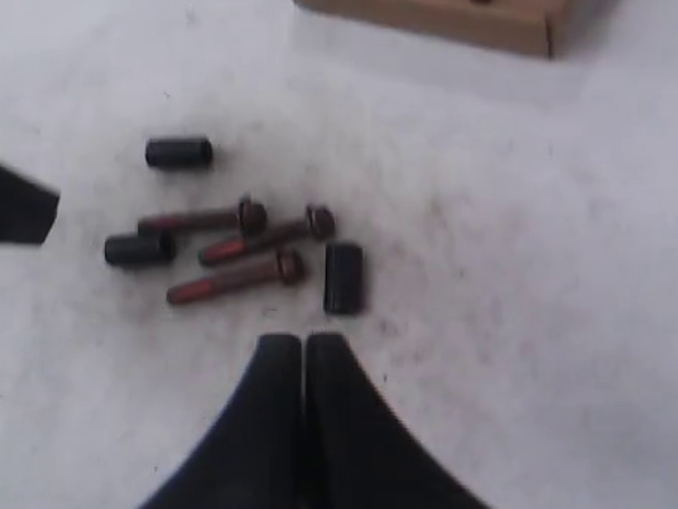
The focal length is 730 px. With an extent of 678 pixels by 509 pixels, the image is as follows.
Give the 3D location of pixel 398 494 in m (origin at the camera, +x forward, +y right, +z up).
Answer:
(0.075, 0.006, -0.023)

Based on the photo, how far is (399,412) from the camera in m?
0.343

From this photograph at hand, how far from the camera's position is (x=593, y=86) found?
0.361 metres

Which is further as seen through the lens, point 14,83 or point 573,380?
point 14,83

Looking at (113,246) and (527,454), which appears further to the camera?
(113,246)

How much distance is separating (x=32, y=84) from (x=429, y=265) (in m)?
0.282

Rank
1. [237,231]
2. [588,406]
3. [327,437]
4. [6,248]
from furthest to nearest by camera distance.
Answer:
1. [6,248]
2. [237,231]
3. [588,406]
4. [327,437]

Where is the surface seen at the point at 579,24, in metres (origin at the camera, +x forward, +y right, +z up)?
(0.371, 0.122, 0.116)

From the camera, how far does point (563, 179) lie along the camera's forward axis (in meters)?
0.352

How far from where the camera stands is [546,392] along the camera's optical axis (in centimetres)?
32.9

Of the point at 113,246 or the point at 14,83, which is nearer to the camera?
the point at 113,246

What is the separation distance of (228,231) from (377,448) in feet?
1.029

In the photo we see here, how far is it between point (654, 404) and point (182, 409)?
0.702 feet

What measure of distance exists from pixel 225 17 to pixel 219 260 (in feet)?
0.504

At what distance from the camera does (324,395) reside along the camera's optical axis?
0.316 feet

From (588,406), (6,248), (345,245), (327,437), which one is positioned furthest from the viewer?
(6,248)

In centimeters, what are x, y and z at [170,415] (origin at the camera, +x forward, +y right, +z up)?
(37.2, -8.4, -7.9)

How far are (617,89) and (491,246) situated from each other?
0.098 metres

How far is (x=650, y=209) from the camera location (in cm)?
33.9

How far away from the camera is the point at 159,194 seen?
408mm

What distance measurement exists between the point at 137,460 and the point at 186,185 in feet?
0.471

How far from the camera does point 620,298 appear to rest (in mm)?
332

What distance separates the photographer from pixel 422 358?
1.138 feet
